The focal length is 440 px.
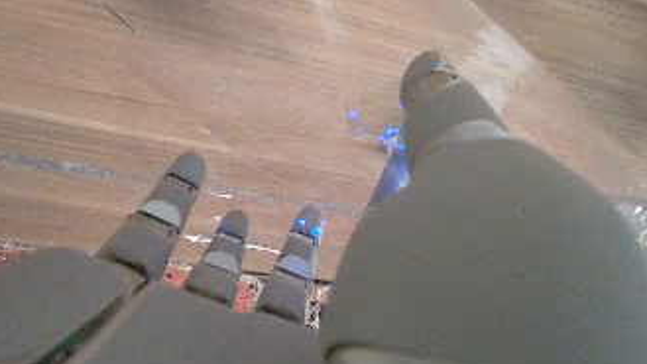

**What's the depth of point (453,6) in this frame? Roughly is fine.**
About 23 cm.

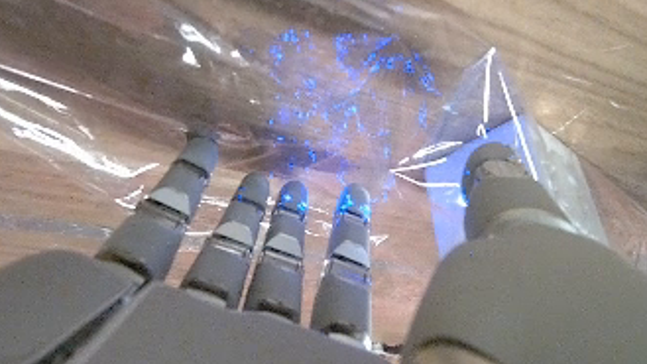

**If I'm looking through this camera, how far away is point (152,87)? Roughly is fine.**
About 14 cm.

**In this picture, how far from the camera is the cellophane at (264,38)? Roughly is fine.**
About 12 cm.

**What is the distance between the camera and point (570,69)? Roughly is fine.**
About 16 cm.

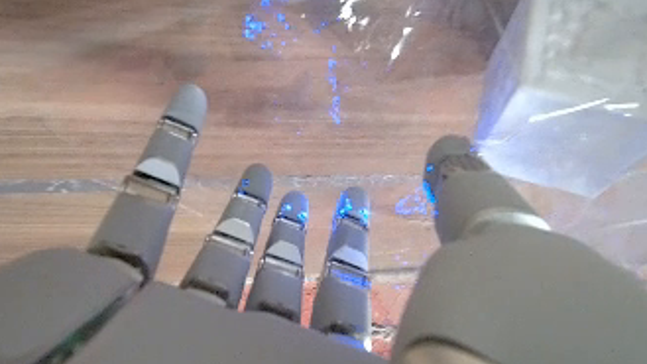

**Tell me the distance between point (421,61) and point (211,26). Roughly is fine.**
About 9 cm.

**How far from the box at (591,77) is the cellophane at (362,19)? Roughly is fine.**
About 8 cm.

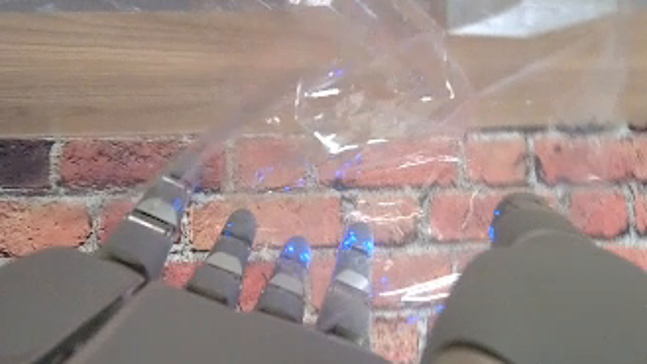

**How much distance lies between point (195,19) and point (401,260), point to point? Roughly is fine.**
About 36 cm.

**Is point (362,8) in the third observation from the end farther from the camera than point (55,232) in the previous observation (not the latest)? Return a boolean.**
False

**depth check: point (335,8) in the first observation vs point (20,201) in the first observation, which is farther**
Point (20,201) in the first observation.

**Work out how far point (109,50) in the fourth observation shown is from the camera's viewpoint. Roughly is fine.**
About 33 cm.

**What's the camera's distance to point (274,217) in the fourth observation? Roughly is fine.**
About 53 cm.

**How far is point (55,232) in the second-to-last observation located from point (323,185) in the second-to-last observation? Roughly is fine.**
About 21 cm.

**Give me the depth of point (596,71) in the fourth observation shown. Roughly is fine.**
About 44 cm.

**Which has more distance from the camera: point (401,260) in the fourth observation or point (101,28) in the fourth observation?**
Point (401,260) in the fourth observation.

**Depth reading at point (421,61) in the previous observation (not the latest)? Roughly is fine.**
About 20 cm.

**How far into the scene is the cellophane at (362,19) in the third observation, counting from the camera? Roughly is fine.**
About 18 cm.

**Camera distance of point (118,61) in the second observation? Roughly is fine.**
About 13 cm.

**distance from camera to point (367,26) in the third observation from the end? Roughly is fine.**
About 13 cm.

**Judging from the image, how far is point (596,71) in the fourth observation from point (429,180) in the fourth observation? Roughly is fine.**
About 20 cm.

